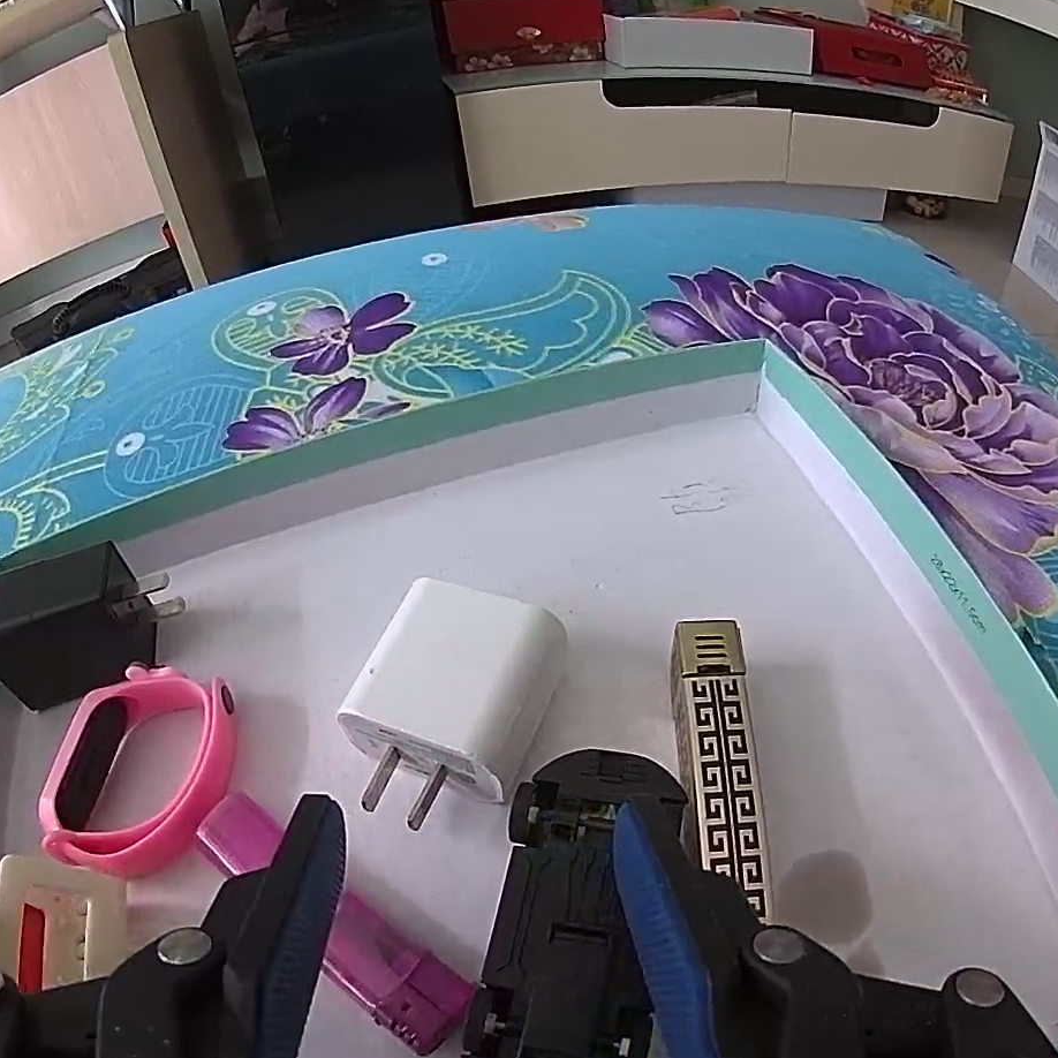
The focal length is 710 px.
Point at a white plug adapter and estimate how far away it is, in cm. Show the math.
Location: (454, 690)
Endpoints: (361, 671), (529, 739)
Size in the image = √((529 − 361)² + (739 − 671)²) = 181 px
Physical size ≈ 4.2 cm
Depth = focal length × physical size ÷ size in the image = 710 × 4.2 ÷ 181 = 16.5 cm
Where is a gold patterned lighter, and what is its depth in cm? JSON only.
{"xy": [710, 705], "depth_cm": 15.2}
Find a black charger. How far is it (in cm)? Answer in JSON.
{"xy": [58, 627], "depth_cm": 18.3}
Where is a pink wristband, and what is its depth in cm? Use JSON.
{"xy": [115, 711], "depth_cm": 18.6}
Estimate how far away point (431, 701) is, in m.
0.157
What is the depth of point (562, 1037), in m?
0.106
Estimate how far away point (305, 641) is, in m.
0.206
